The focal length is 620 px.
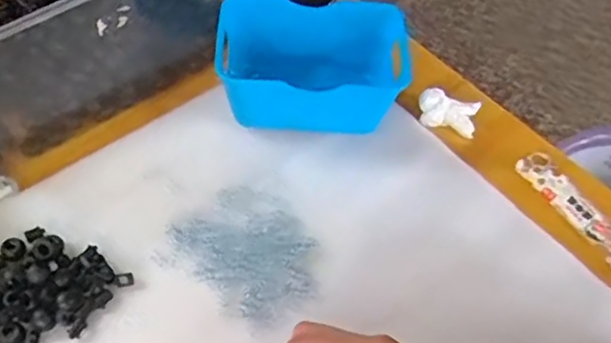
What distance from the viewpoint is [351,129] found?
528mm

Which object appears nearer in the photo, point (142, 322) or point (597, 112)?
point (142, 322)

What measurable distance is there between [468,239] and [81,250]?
0.30 m

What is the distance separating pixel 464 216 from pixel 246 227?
0.578 ft

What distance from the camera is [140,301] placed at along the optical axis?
17.51 inches

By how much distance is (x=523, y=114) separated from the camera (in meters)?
1.27

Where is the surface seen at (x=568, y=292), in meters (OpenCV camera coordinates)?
(0.201, 0.093, 0.484)

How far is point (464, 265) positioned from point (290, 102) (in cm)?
18.8

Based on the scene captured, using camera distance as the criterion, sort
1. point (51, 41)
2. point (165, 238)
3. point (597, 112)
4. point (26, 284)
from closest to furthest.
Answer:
point (26, 284), point (165, 238), point (51, 41), point (597, 112)

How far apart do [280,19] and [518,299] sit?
303 mm

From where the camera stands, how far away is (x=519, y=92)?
1.27m

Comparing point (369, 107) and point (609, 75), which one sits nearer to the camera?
point (369, 107)

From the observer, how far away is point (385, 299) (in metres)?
0.47

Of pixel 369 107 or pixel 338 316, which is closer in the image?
pixel 338 316

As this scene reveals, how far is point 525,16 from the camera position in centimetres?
134.2

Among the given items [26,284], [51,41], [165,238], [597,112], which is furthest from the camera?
[597,112]

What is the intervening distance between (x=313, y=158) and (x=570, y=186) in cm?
21.4

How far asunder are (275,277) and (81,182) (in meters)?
0.18

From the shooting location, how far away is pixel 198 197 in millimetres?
498

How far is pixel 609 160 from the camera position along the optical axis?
33.64 inches

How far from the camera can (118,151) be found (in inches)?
20.32

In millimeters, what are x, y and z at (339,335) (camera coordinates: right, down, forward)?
(20, 95, 358)

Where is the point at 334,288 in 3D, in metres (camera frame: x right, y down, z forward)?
(0.021, 0.087, 0.464)
